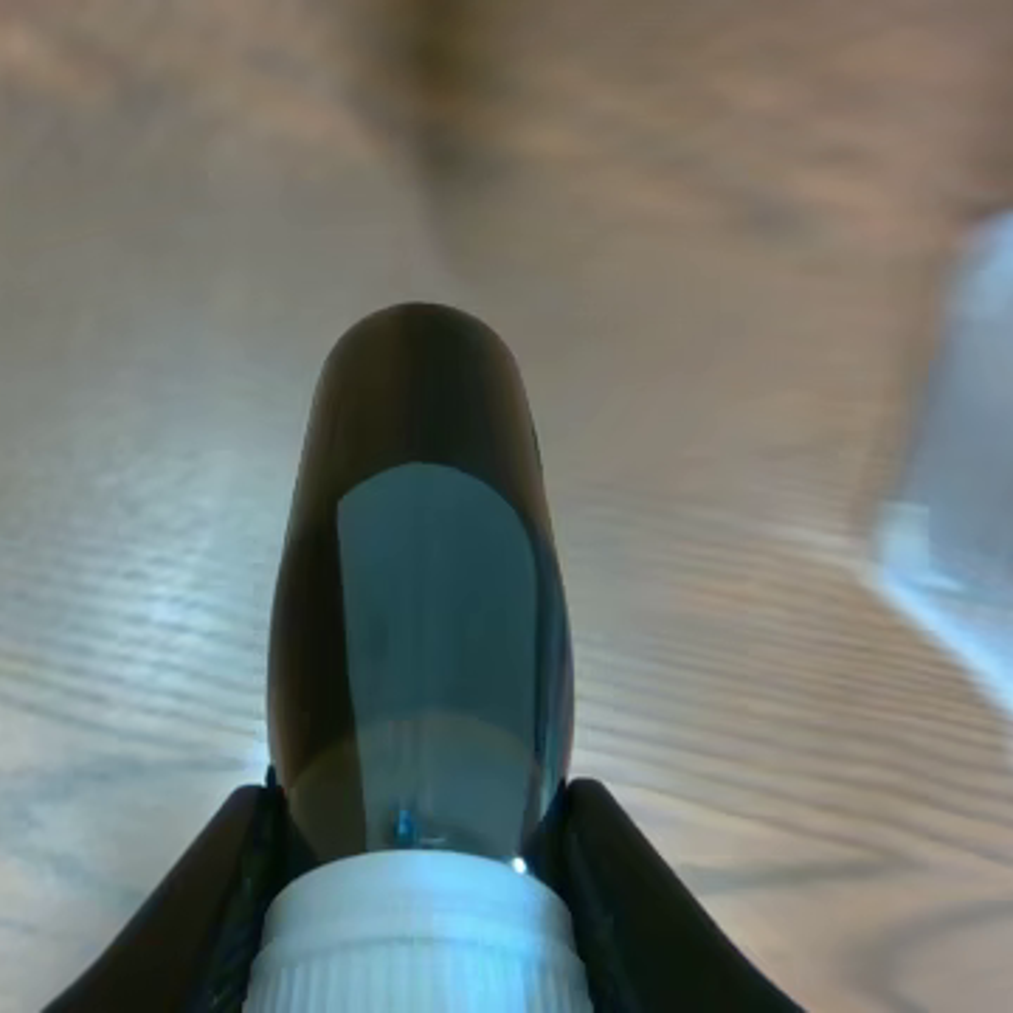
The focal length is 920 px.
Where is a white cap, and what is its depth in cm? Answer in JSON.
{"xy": [409, 929], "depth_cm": 7.0}
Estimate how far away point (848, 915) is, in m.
0.309
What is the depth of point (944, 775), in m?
0.294
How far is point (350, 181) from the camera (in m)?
0.238
